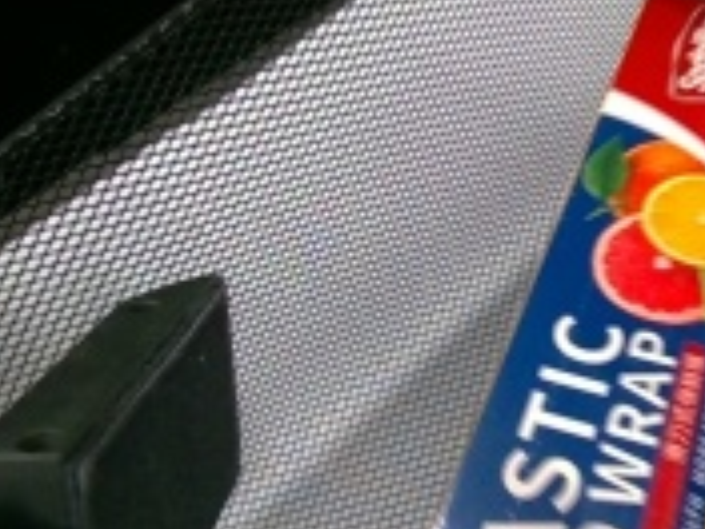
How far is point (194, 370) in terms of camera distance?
8.6 centimetres

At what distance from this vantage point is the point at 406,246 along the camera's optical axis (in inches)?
13.48

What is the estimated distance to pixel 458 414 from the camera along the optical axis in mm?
294

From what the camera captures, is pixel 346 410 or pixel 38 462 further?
pixel 346 410

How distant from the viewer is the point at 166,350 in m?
0.082

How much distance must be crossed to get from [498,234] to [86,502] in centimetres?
27.8

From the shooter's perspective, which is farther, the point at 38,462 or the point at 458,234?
the point at 458,234

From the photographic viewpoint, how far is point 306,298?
0.342 meters

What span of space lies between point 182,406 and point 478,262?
253mm

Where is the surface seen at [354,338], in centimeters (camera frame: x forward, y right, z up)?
(32.6, 0.2, -2.8)

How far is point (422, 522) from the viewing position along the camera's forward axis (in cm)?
27.6

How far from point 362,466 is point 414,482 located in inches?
0.78

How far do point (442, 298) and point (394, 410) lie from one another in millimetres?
47

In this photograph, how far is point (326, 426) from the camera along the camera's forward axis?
30.9cm

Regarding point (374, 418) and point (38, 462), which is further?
point (374, 418)

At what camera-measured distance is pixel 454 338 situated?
1.023ft

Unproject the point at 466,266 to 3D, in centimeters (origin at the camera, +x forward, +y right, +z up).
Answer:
(32.9, 4.4, -0.1)
